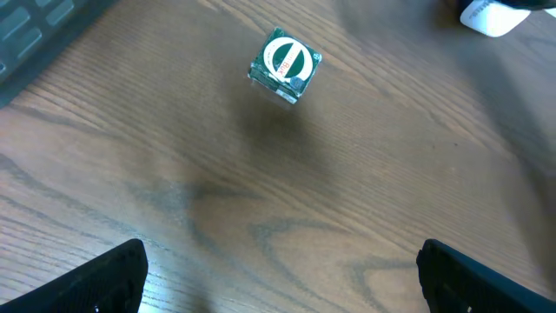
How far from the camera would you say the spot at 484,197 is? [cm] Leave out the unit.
36.9
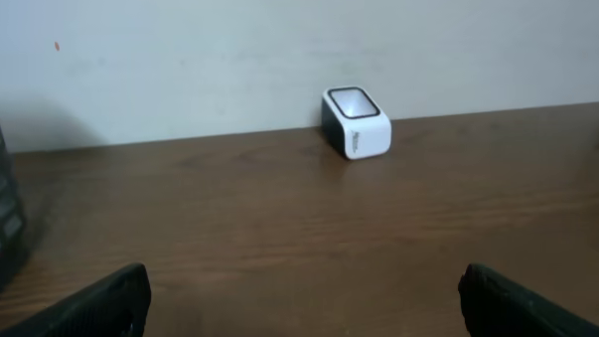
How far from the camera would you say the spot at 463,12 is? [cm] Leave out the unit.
59.4
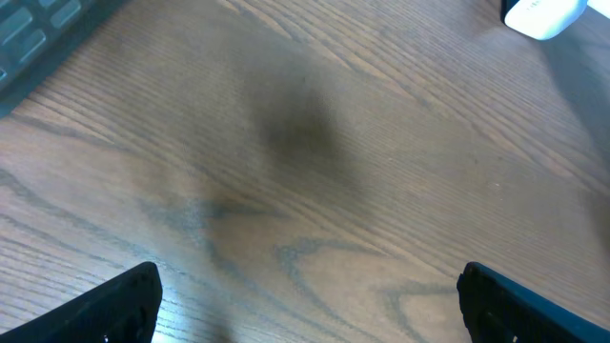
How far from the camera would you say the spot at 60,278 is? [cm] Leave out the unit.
22.6
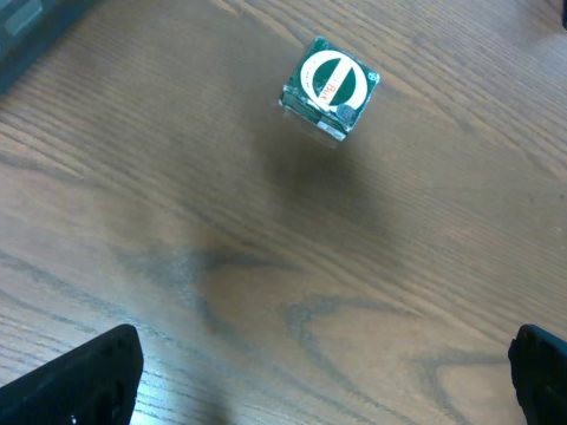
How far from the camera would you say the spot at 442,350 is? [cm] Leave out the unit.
29.1
